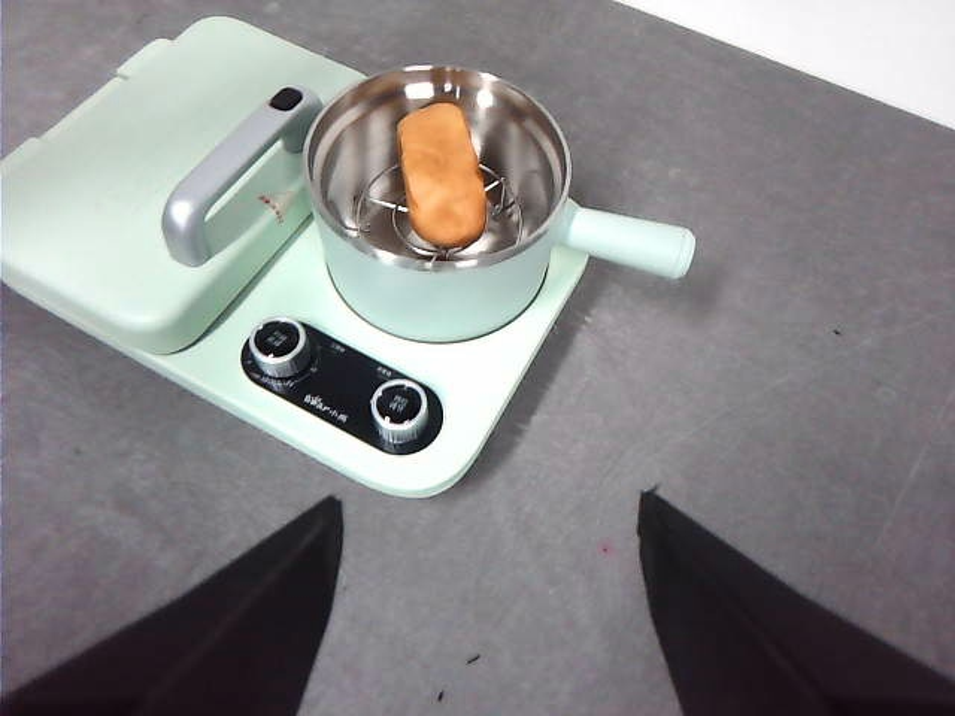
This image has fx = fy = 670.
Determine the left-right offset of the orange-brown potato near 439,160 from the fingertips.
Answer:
left: 2.9 cm
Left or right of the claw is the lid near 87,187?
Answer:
left
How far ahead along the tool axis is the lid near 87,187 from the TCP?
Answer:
approx. 33.5 cm
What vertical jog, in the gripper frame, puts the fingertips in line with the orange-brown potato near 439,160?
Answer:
up: 3.6 cm
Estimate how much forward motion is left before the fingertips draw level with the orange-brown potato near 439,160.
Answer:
approx. 30.4 cm
